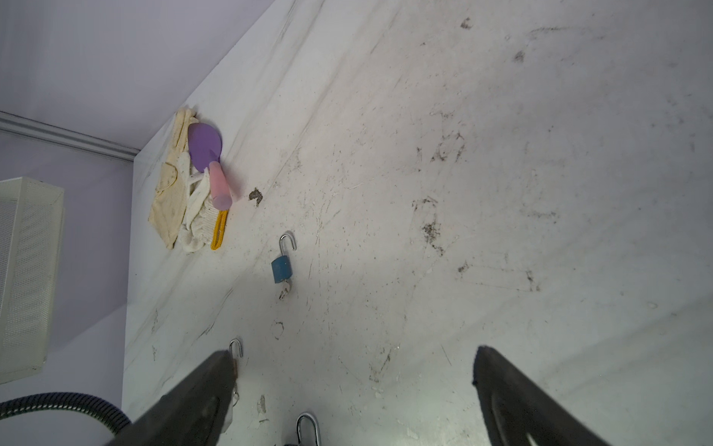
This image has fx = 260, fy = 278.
Operator: What's the camera depth reading for the blue padlock at x=281, y=269? Use millimeters.
Robot: 301mm
Operator: Which is farther away in this picture, the spot at x=239, y=342 or the spot at x=402, y=397?
Robot: The spot at x=239, y=342
Operator: How much distance separates the camera from the spot at x=191, y=322? Use millimeters.
Robot: 426mm
Operator: Is the camera closer to the spot at x=313, y=297 than to the spot at x=239, y=209?
Robot: Yep
Operator: How far are the spot at x=285, y=52 and the blue padlock at x=281, y=269 from each other? Use millimeters.
Robot: 281mm
Operator: is the spot at x=285, y=52 nearer to camera compared to the spot at x=371, y=182
Robot: Nope
Operator: How far do you reckon the spot at x=371, y=182 is from the spot at x=402, y=397? Use millimeters.
Robot: 180mm
